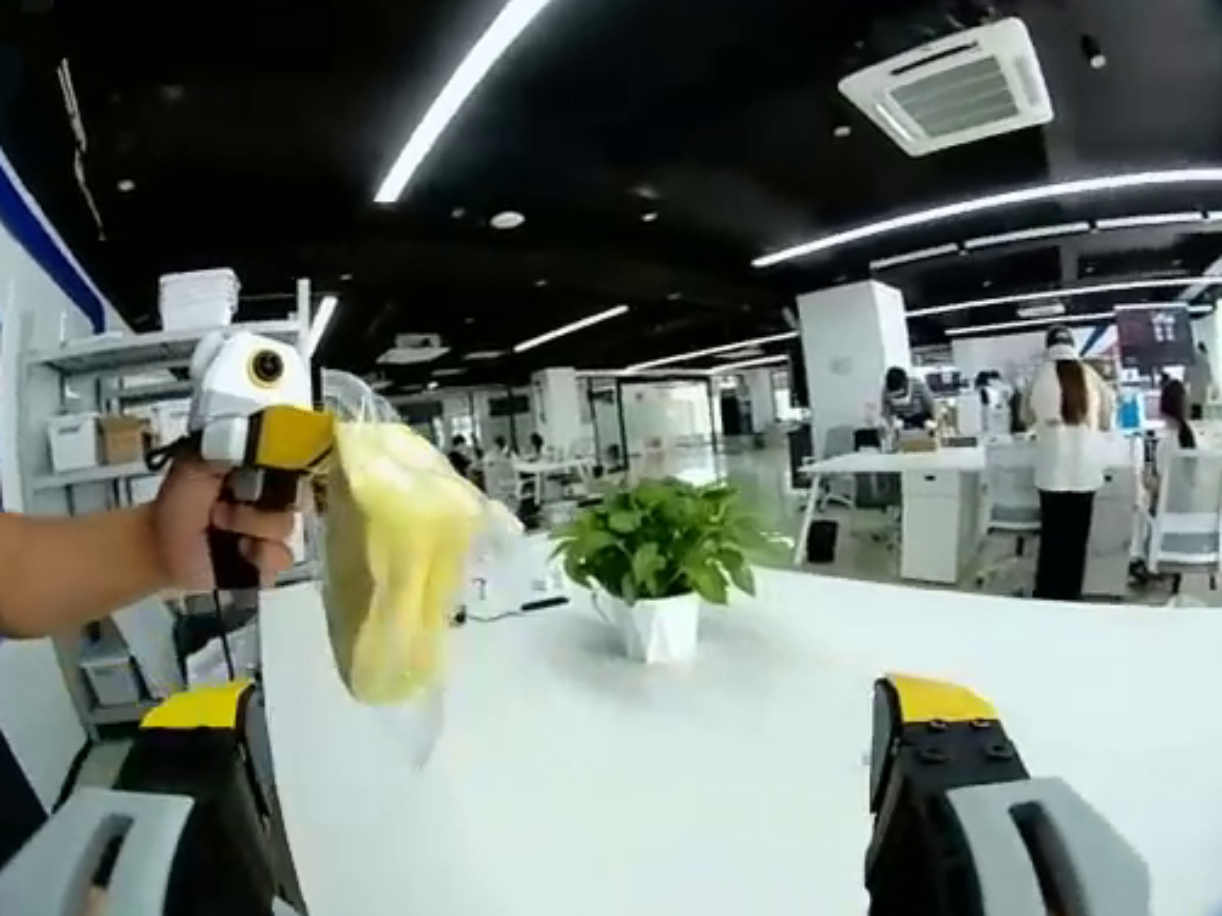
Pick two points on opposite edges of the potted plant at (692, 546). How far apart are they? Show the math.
Real span: about 27.8 cm
Opposite edges: (607, 604), (746, 511)
Apparent span = sqrt((746 - 607)^2 + (604 - 511)^2) = 167 px
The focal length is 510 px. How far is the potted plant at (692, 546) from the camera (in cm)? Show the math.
Distance from the camera = focal length * real span / apparent span = 510 * 27.8 / 167 = 84.9 cm
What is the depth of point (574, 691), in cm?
76.4
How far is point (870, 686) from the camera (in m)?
0.60
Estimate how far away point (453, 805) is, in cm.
49.2
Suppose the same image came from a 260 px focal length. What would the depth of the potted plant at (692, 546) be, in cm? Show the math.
Distance from the camera = focal length * real span / apparent span = 260 * 27.8 / 167 = 43.3 cm
